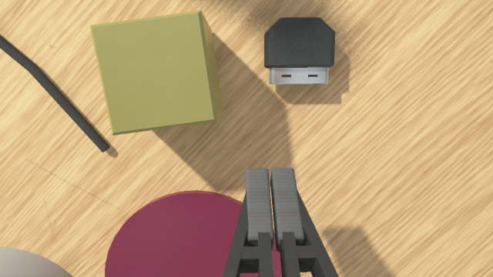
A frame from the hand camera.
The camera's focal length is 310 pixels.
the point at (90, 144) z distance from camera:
15 cm
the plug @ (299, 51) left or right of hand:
right
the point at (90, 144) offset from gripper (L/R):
left: 8 cm
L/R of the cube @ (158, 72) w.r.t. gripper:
left
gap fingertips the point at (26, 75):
12 cm
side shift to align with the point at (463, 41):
right: 9 cm
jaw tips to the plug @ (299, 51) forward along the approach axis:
5 cm
